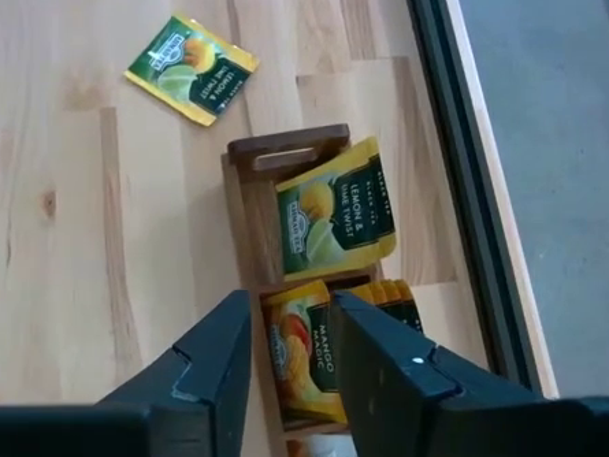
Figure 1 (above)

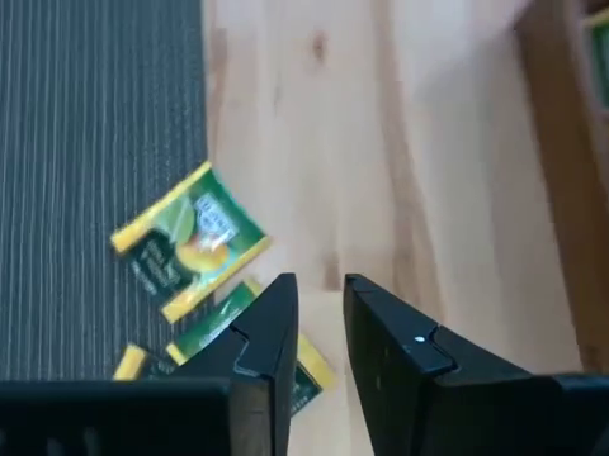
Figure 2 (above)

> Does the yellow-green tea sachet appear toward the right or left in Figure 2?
left
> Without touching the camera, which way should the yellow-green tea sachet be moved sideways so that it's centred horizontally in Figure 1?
right
